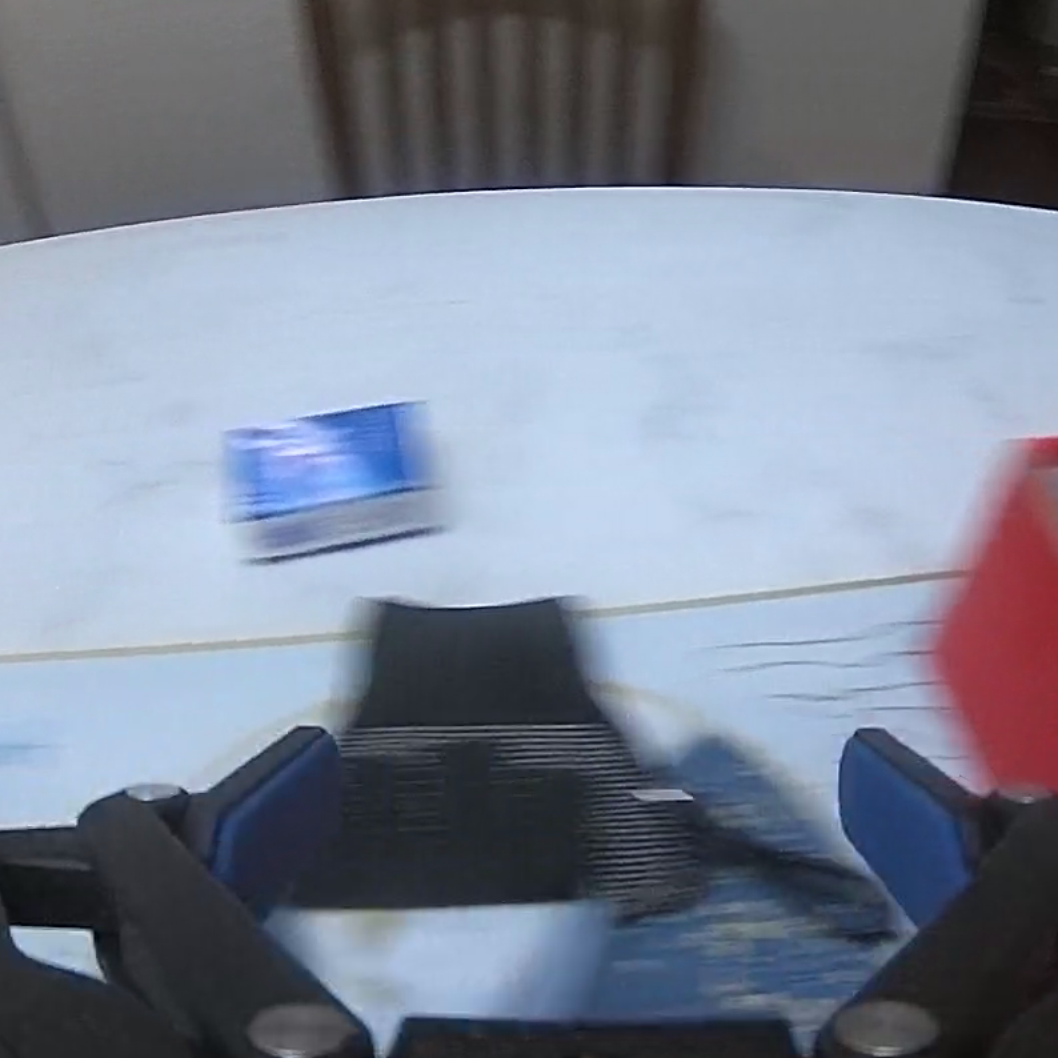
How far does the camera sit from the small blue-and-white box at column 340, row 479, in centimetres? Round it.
37 cm.
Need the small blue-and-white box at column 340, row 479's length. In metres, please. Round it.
0.08 m.
